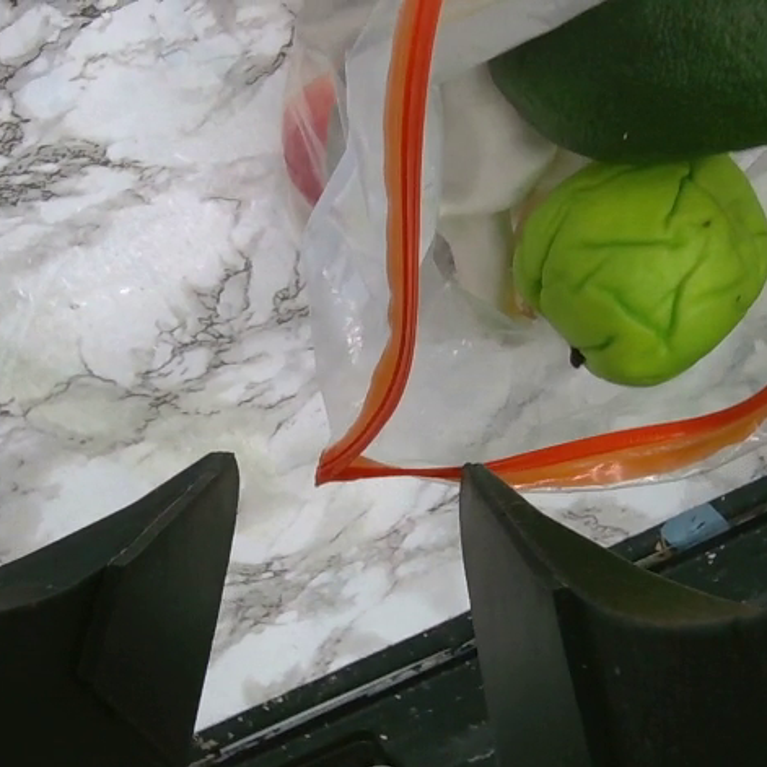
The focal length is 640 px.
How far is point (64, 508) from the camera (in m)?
0.329
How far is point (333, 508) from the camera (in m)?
0.339
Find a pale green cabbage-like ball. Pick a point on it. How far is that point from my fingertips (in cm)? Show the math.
Where the fingertips would meet: at (343, 479), depth ≈ 14.9 cm
Pale green cabbage-like ball: at (644, 261), depth ≈ 16.5 cm
Forward = object depth − fingertip depth = 16.5 − 14.9 = 1.6 cm
Right of the fingertips ≈ 7.7 cm
Down from the fingertips ≈ -5.4 cm
Straight-line distance = √(forward² + right² + down²) = √(1.6² + 7.7² + (-5.4)²) = 9.5 cm
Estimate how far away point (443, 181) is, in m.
0.200
